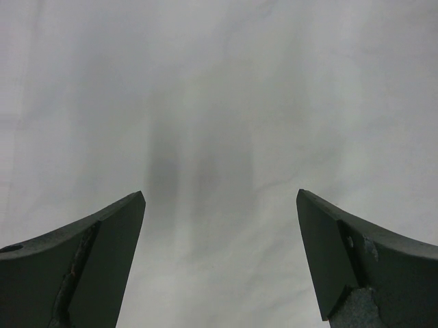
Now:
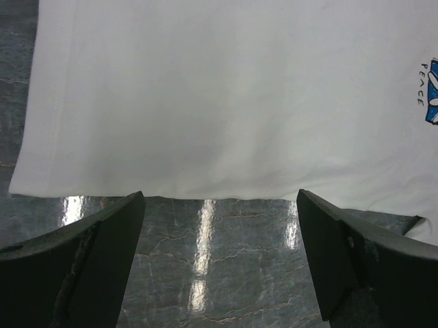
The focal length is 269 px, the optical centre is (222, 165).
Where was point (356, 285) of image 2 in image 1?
on the gripper
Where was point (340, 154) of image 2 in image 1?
out of view
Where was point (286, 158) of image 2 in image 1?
out of view
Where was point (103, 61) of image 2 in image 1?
hidden
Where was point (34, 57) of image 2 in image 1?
out of view
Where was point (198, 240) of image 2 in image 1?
out of view
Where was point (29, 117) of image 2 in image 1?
out of view
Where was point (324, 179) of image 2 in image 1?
out of view
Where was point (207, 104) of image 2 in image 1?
out of view
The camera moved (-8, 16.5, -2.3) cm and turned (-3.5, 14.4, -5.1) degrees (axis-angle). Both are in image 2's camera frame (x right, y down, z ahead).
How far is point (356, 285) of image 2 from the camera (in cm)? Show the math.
Match in image 1: it moves with the camera, so can't triangulate
Depth by eye ≈ 8.3 cm
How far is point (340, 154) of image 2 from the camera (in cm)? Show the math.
Match in image 1: out of view, so can't triangulate
Depth by eye ≈ 26.4 cm
